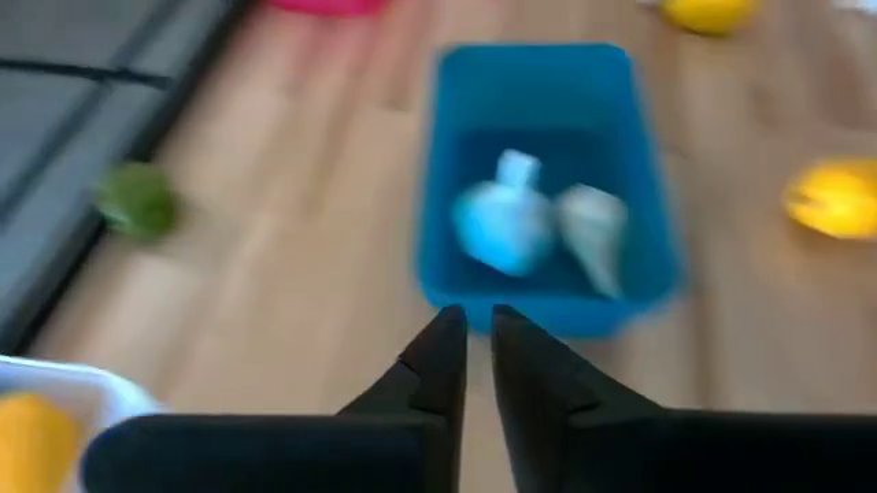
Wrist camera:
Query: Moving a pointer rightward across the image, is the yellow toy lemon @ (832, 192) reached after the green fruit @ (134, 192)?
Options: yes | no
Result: yes
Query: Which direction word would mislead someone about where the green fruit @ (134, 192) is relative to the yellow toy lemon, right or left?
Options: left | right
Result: right
